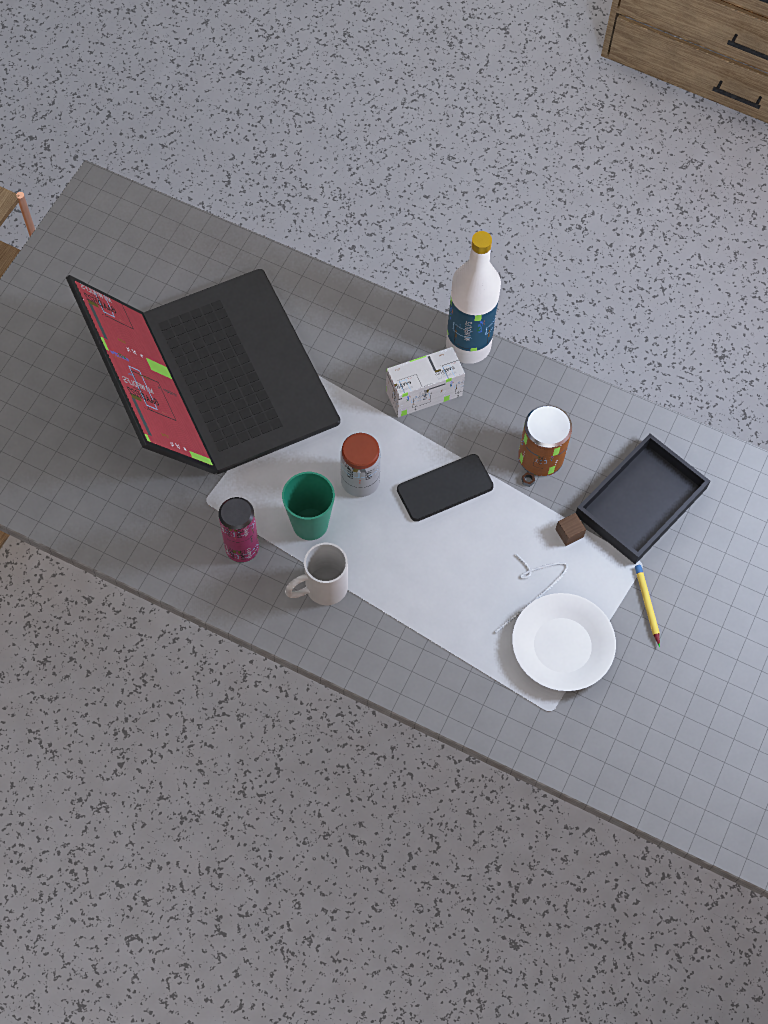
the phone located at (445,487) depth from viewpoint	2.42 metres
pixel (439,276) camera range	3.67 metres
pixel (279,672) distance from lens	3.24 metres
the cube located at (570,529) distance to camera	2.36 metres
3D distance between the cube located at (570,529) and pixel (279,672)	1.06 metres
